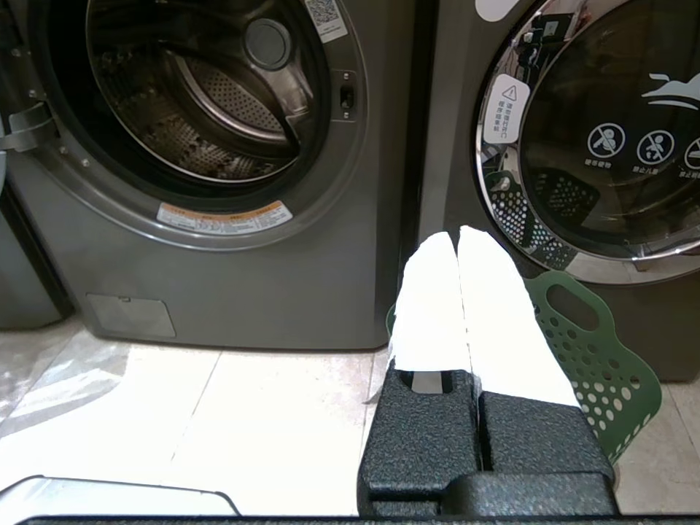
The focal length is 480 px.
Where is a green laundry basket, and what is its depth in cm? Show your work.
Location: (617, 387)
Opposite edges: (557, 271), (638, 431)
Size in the image = sqrt((638 - 557)^2 + (431 - 271)^2) = 179 px
Physical size: about 27.1 cm
Depth = focal length * physical size / size in the image = 480 * 27.1 / 179 = 72.7 cm
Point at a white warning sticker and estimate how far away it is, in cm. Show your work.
Location: (510, 92)
Opposite edges: (497, 142), (513, 78)
Size in the image = sqrt((513 - 497)^2 + (142 - 78)^2) = 66 px
Physical size: about 9.3 cm
Depth = focal length * physical size / size in the image = 480 * 9.3 / 66 = 67.6 cm
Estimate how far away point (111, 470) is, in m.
0.837
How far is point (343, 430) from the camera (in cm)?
93.2
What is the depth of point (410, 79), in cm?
72.5
